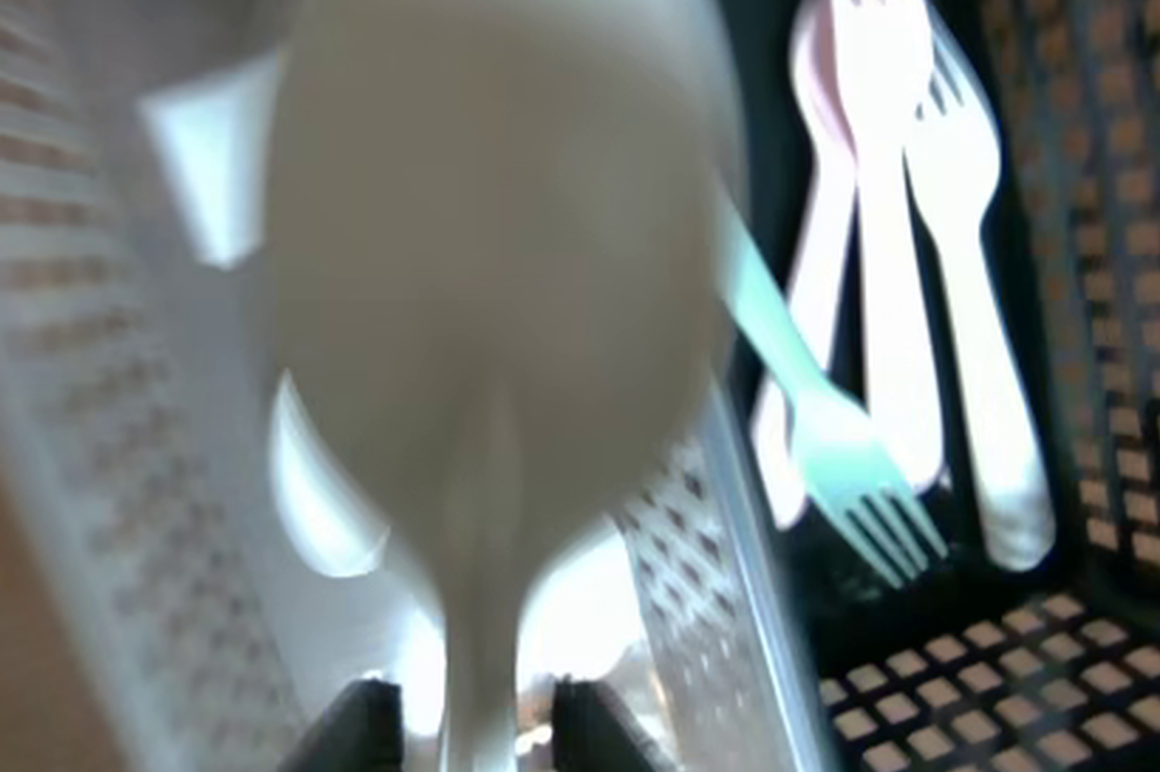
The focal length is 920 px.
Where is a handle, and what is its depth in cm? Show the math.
Pixel: (997, 405)
Edges: (962, 244), (1027, 565)
Size in pixels = sqrt((1027 - 962)^2 + (565 - 244)^2) = 328 px
True size ≈ 9.6 cm
Distance = focal length * true size / size in pixels = 920 * 9.6 / 328 = 26.9 cm
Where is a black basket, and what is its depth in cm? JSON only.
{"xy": [1076, 702], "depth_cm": 22.4}
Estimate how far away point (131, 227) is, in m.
0.245
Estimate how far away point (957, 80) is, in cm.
23.7
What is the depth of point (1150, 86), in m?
0.198
